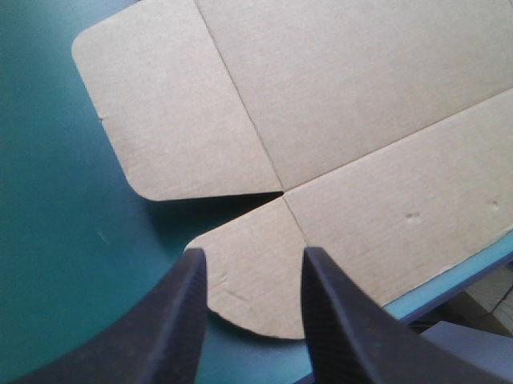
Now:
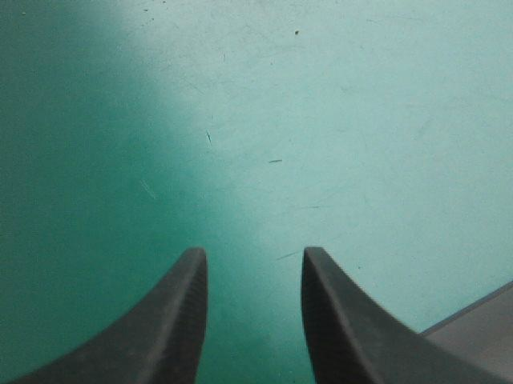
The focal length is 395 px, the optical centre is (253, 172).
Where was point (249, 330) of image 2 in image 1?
hidden
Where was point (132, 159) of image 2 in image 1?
[89, 207]
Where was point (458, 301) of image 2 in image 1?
hidden
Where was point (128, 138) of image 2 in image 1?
[87, 188]
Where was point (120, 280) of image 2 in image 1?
[71, 317]
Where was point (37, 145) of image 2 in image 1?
out of view
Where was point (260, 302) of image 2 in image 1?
hidden
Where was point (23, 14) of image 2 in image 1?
out of view
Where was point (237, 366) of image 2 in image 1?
out of view
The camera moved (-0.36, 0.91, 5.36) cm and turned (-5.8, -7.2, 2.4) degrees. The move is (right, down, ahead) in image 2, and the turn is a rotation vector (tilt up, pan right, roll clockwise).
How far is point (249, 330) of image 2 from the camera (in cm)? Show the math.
Same point in image 1: hidden, so can't triangulate
Depth by eye: about 23.0 cm
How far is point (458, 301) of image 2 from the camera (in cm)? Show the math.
Same point in image 1: hidden, so can't triangulate
Depth by eye: about 22.6 cm
